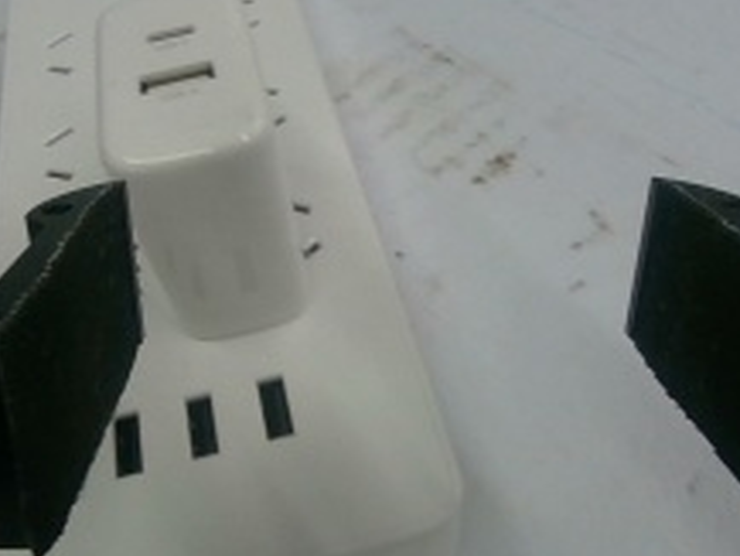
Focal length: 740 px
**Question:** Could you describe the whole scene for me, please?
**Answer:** A white power strip lies on the left side of a pale, slightly stained surface, with a white USB charger plugged into it. Three dark rectangular ports are visible on the strip near the charger. Two black gripper jaws reach in from the left and right edges, and the image is a little blurry.

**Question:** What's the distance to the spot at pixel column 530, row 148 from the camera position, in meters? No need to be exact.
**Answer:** 0.22m

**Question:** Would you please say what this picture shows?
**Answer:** The picture shows a white USB charger plugged into a white power strip, seen between two dark gripper jaws.

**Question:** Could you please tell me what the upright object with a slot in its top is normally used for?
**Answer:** It is normally used to charge phones and other devices through a USB cable.

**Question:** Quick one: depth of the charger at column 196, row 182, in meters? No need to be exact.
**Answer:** 0.12m

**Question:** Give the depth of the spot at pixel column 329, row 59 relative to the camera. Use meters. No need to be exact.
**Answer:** 0.24m

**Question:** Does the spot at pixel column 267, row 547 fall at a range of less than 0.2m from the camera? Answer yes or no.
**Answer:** yes

